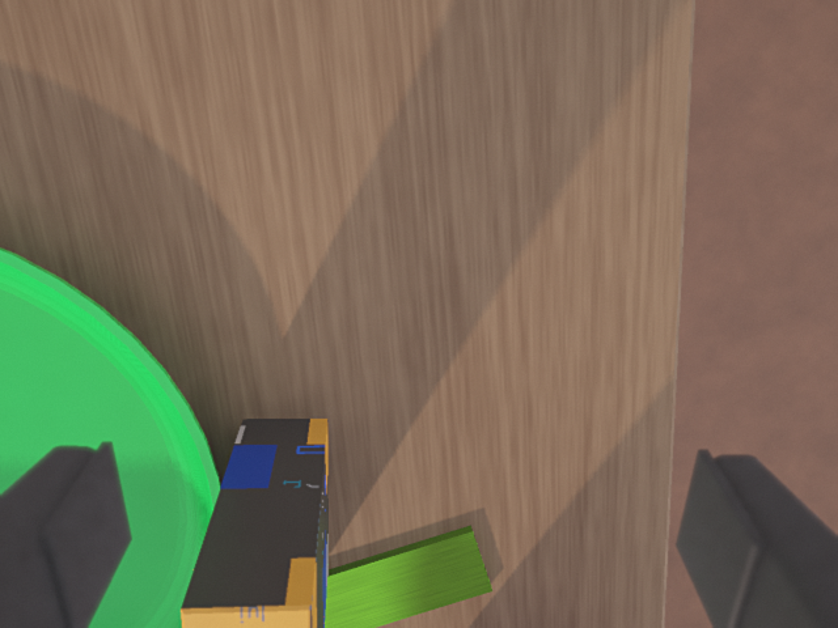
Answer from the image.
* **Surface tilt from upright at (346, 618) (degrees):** 90°
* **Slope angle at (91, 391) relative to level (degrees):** 0°
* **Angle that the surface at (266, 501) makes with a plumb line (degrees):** 0°
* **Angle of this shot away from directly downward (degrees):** 19°
